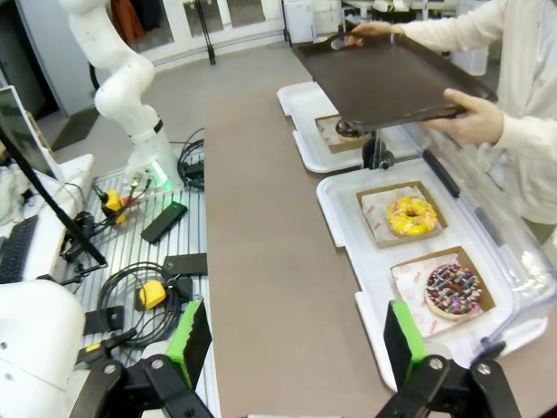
the brown table seen at 263,265/point 51,406 closer to camera: Point 51,406.
camera range to point 250,34: 369 cm.
point 167,185 distance from lens: 101 cm.
depth of point 132,69: 79 cm.
